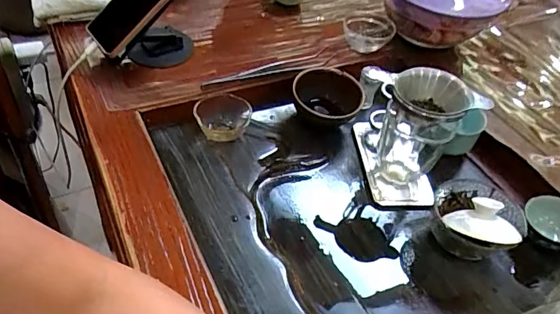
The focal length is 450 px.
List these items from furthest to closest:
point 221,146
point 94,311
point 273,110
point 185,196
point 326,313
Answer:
point 273,110
point 221,146
point 185,196
point 326,313
point 94,311

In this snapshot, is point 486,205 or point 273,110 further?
point 273,110

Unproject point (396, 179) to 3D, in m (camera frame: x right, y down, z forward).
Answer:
(0.136, 0.028, 0.565)

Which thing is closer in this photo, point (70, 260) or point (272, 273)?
point (70, 260)

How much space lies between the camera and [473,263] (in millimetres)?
490

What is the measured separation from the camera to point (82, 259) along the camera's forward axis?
0.312 meters

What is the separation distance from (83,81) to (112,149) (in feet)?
0.406

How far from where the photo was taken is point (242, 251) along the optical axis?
459mm

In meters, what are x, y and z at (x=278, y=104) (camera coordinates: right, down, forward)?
(-0.004, -0.072, 0.627)

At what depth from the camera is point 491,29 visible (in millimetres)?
720

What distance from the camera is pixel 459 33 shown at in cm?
67.4

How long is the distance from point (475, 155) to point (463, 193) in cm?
10.1

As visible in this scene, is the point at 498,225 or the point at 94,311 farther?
the point at 498,225

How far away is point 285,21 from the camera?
2.380ft

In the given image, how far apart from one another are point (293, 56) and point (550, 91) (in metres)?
0.343

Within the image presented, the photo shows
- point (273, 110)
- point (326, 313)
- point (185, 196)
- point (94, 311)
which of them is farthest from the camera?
point (273, 110)

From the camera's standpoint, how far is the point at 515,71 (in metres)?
0.678

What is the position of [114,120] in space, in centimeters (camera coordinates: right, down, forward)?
(-19.4, -4.3, 51.4)

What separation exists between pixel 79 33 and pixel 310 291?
48.3cm

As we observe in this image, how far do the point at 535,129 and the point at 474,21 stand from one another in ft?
0.585

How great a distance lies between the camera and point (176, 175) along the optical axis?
504 millimetres

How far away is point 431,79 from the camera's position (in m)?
0.486

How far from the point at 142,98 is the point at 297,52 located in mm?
226
